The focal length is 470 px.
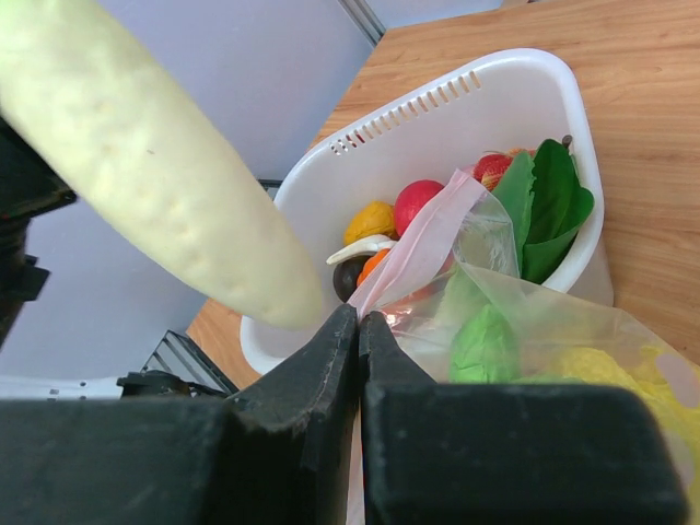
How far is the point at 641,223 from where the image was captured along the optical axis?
16.19 inches

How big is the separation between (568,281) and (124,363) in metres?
0.792

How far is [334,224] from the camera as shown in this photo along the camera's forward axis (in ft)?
1.949

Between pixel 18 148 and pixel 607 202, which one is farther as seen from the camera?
pixel 607 202

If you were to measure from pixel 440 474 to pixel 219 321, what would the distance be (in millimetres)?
801

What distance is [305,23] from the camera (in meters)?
0.895

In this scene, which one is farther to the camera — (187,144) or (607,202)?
(607,202)

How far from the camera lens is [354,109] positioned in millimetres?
856

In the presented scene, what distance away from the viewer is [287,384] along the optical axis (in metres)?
0.087

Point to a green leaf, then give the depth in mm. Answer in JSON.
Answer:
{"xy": [545, 202], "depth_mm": 309}

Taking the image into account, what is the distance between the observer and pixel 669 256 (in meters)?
0.382

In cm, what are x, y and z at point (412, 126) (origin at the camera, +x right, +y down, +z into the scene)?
(7.0, -15.0, 51.3)

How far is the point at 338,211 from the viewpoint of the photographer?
23.32 inches

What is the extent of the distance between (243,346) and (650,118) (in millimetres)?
465

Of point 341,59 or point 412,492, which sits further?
point 341,59

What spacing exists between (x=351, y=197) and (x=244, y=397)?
20.47 inches

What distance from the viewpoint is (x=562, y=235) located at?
0.275 metres

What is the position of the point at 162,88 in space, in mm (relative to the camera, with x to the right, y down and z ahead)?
(-77, -72, 198)
